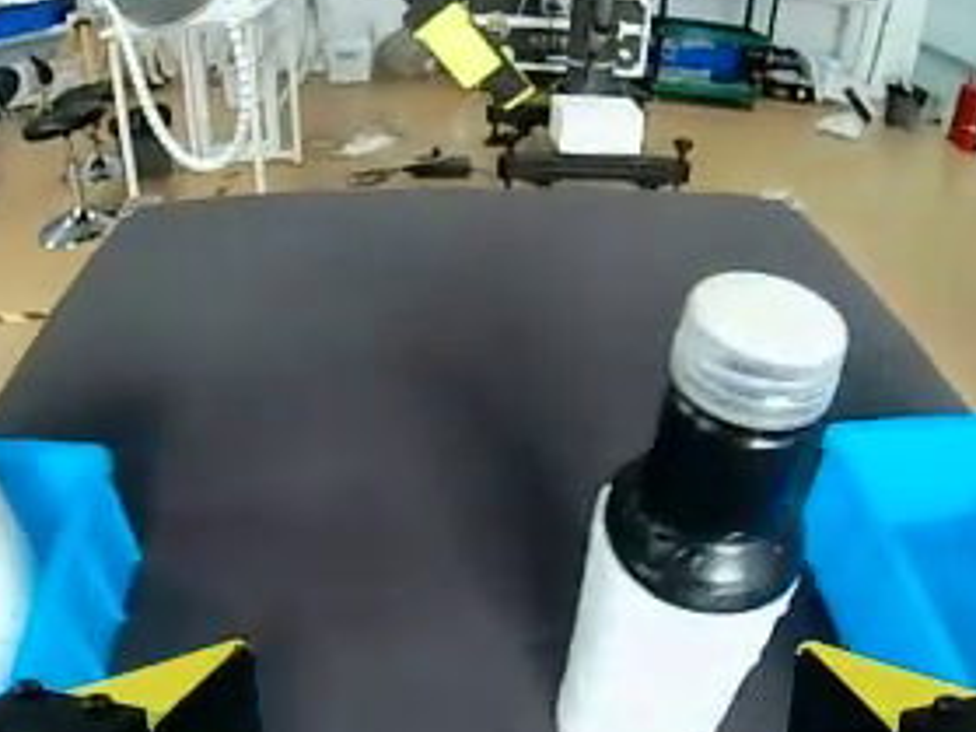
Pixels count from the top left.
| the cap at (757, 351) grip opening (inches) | 1.5 |
